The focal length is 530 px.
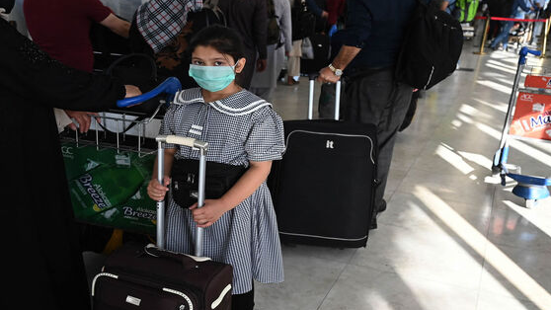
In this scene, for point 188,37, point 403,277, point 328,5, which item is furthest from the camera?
point 328,5

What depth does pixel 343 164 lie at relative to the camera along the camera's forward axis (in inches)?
102

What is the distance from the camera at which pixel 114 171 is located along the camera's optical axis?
2093mm

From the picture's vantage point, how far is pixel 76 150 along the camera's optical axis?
6.91 ft

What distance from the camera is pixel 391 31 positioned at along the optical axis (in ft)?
9.26

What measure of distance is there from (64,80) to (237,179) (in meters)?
0.61

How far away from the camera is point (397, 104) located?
3010mm

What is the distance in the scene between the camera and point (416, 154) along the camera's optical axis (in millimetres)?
4590

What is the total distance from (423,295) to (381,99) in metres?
1.06

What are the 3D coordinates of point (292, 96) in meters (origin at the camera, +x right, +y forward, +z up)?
(0.20, 6.57, 0.72)

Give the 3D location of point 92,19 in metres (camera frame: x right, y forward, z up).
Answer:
(-1.00, 2.85, 0.74)

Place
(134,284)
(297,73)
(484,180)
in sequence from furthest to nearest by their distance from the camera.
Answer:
(297,73), (484,180), (134,284)

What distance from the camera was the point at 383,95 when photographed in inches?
116

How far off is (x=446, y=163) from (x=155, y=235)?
2.89 metres

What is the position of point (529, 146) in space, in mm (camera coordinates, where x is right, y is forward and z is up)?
(2260, 4975, 72)

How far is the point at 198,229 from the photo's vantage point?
1.72m

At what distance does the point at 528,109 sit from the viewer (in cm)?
378

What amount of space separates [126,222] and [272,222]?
0.70 metres

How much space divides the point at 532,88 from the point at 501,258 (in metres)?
1.49

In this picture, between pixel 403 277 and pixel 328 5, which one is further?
pixel 328 5

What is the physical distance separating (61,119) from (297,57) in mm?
5439

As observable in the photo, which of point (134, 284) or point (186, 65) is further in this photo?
point (186, 65)

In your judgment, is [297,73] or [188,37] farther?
[297,73]
